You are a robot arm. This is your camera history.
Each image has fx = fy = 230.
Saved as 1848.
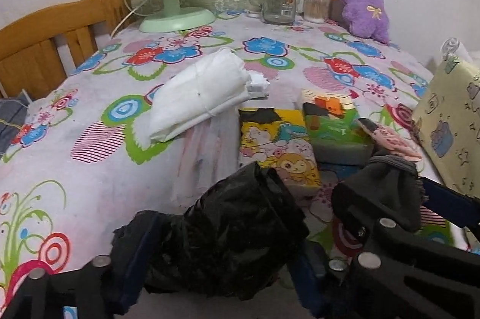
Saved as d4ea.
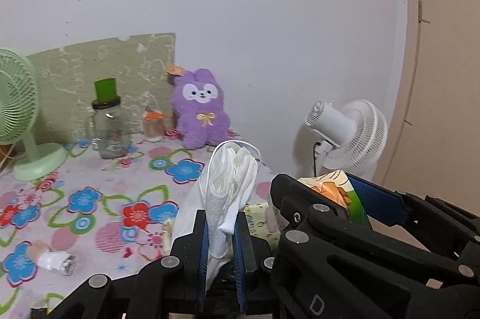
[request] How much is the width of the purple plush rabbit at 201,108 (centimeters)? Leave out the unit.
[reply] 12.6
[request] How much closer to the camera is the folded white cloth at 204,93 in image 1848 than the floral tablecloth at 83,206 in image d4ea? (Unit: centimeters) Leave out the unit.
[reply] 20.3
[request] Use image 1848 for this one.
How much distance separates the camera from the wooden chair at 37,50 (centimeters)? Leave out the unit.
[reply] 54.9
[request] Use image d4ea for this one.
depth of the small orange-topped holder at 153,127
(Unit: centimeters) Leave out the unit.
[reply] 58.5
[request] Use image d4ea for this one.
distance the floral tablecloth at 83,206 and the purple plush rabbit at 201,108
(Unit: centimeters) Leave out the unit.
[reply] 34.6
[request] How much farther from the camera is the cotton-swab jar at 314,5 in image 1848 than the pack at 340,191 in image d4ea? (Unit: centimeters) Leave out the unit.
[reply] 31.5
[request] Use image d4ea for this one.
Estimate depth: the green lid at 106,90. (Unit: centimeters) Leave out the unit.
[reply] 46.0
